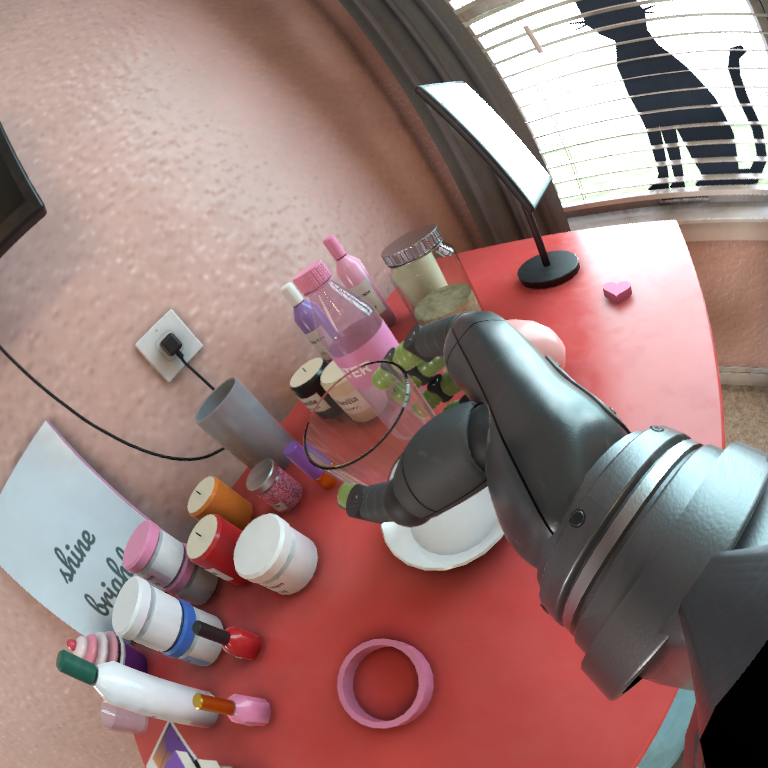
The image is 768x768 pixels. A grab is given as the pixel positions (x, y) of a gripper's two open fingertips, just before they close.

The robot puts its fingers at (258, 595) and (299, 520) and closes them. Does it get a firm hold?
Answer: Yes

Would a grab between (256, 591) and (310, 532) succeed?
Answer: Yes

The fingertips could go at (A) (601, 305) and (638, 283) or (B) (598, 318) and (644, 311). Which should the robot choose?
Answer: A

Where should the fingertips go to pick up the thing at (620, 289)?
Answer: [[596, 295], [639, 290]]

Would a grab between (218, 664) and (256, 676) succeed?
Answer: No

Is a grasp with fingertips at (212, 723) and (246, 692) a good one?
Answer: Yes

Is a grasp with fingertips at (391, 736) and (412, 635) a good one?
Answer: Yes

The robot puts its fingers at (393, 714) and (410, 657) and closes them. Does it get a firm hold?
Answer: No

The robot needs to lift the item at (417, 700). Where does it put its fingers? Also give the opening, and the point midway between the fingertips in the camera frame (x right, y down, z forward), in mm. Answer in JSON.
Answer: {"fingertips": [[382, 737], [389, 628]], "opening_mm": 90, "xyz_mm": [2, 214, 171]}

